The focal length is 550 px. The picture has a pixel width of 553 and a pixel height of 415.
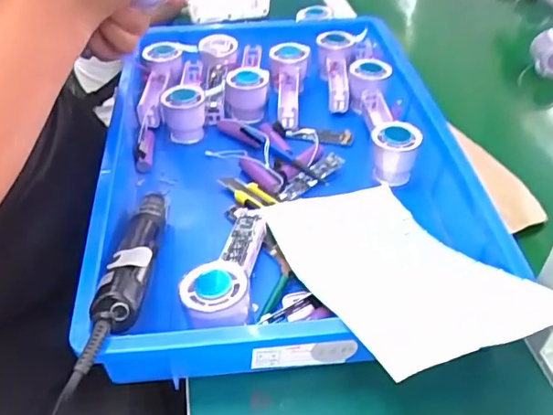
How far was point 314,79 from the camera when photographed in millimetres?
841

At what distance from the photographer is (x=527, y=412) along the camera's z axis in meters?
0.436

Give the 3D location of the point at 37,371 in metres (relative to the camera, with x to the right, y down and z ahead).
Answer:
(-0.245, 0.168, 0.561)

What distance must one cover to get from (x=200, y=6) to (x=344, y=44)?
34.7cm

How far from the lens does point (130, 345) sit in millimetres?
399

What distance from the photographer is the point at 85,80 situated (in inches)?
45.95

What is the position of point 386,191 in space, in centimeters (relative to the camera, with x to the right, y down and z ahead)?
(12.7, -1.9, 63.7)

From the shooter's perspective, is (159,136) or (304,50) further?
(304,50)

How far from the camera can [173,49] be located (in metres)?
0.796

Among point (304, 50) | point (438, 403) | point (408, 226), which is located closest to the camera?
point (438, 403)

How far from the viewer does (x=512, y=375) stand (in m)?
0.455

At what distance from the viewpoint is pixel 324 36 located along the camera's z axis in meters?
0.816

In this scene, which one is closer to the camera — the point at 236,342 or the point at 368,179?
the point at 236,342

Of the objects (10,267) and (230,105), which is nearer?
(10,267)

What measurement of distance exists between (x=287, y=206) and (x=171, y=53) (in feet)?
1.095

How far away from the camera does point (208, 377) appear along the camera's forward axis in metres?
0.460

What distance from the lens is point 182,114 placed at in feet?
2.247

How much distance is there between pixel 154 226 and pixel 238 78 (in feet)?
0.961

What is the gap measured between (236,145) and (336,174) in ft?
0.436

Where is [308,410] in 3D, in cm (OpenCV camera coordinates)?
(2.6, 16.6, 44.7)

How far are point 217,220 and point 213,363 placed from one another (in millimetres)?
200

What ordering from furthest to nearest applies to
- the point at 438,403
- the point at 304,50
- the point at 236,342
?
the point at 304,50
the point at 438,403
the point at 236,342

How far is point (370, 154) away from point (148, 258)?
31.1cm
